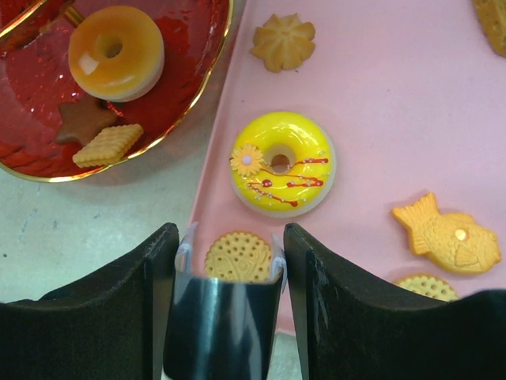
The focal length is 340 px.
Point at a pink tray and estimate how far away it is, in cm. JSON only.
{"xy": [439, 115], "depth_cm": 22.3}
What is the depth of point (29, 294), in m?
0.26
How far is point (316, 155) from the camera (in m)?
0.21
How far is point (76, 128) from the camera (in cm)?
25.1
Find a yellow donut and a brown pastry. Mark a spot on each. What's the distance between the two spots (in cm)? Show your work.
Yellow donut: pixel (115, 49), depth ≈ 23.6 cm
Brown pastry: pixel (87, 118), depth ≈ 25.2 cm
Offset across the image ≈ 5.1 cm
Depth offset = 25.2 - 23.6 = 1.6 cm
Straight-line distance = √(offset across the image² + depth offset²) = √(5.1² + 1.6²) = 5.3 cm
